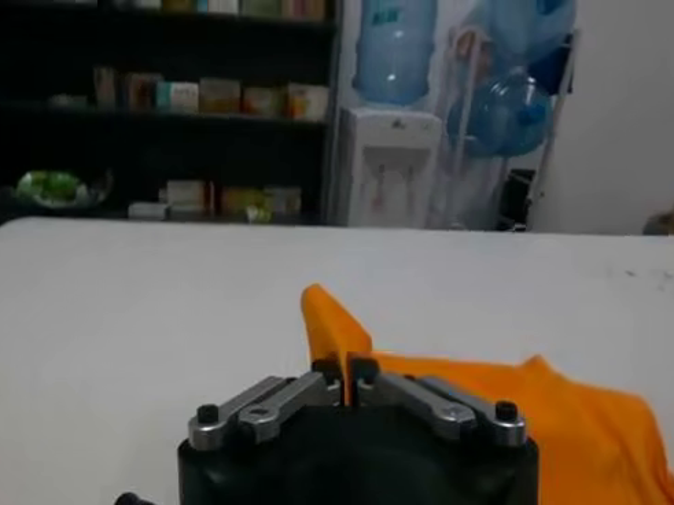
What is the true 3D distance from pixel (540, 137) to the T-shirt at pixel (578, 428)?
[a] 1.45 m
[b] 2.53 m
a
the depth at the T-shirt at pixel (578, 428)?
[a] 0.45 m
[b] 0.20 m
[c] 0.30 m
c
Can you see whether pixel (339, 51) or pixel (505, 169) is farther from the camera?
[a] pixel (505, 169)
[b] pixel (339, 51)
a
